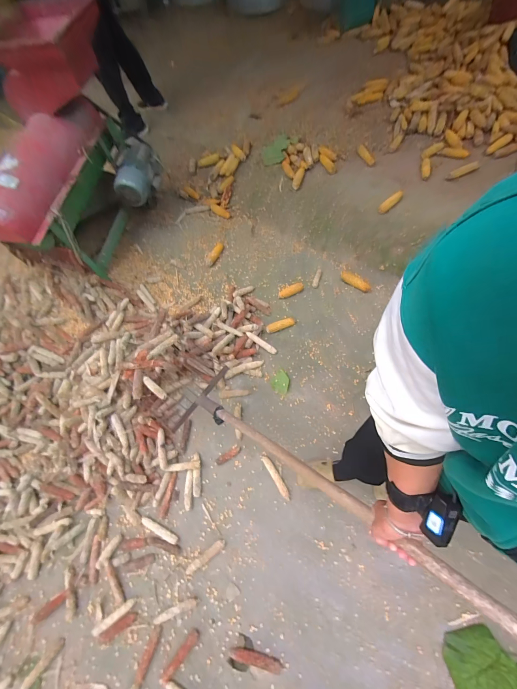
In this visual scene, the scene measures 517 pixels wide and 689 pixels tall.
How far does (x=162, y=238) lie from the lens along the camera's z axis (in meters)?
1.730

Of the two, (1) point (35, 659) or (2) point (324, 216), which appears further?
(2) point (324, 216)

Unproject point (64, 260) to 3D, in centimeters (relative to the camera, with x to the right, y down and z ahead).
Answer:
(-96.7, -42.0, 140.2)

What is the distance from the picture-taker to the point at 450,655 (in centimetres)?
86.3

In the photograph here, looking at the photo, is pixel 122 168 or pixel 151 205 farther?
pixel 151 205

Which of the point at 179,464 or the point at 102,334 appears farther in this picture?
the point at 102,334

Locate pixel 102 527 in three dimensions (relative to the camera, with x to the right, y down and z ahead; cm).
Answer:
(-62.5, 73.2, 112.8)

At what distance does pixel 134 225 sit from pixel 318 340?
132.3cm

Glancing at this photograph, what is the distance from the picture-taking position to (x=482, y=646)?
2.838ft

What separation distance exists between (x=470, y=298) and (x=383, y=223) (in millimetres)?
1590

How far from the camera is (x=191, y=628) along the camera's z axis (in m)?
0.962

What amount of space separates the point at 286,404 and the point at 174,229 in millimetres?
1282

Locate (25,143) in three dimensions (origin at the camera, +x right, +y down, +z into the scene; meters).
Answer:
(-0.905, -0.784, 1.094)

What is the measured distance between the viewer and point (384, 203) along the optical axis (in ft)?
5.124

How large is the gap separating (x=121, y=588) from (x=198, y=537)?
31.5cm

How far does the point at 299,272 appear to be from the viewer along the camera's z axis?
1.530 meters

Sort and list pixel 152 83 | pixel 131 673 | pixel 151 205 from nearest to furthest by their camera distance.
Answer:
pixel 131 673, pixel 151 205, pixel 152 83

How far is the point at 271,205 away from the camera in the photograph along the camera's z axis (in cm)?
170.9

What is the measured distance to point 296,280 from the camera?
59.77 inches

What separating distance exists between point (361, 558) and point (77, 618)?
1.054m

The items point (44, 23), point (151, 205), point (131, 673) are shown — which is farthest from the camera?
point (151, 205)

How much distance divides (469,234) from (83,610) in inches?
60.83

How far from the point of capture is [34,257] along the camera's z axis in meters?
1.365
